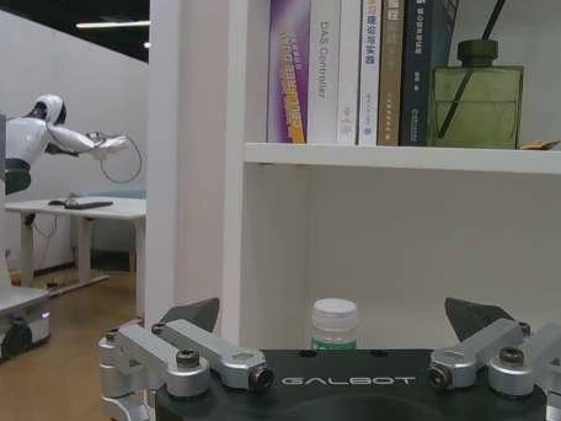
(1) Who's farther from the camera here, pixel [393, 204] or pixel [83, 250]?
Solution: Pixel [83, 250].
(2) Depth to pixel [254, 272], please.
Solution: 0.489 m.
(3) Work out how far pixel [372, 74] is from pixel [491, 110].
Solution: 0.135 m.
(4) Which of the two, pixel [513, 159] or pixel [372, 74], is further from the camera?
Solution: Pixel [372, 74].
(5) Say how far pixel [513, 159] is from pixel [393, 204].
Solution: 0.271 m.
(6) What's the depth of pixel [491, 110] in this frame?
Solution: 0.481 m.
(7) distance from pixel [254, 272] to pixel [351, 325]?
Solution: 0.117 m.
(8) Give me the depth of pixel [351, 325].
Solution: 0.423 m.
